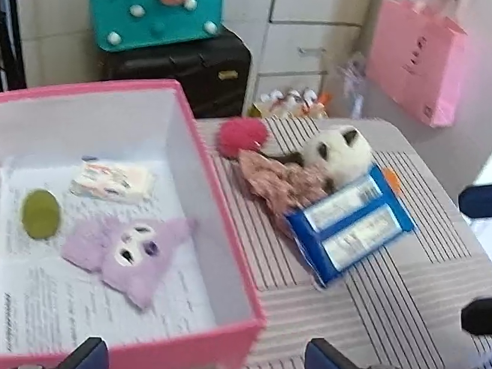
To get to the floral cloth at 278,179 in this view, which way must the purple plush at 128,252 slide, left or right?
Right.

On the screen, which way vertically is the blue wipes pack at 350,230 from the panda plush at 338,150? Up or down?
Down.

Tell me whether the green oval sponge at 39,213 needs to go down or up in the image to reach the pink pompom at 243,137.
Up.

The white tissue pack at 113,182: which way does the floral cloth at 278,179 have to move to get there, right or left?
Left.

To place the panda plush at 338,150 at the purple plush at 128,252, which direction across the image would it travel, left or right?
Left.

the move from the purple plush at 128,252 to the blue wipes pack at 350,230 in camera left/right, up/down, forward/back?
Right by 21.7 centimetres / up by 2.1 centimetres / forward by 5.4 centimetres.

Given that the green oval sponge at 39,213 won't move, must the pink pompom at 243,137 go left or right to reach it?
Left.

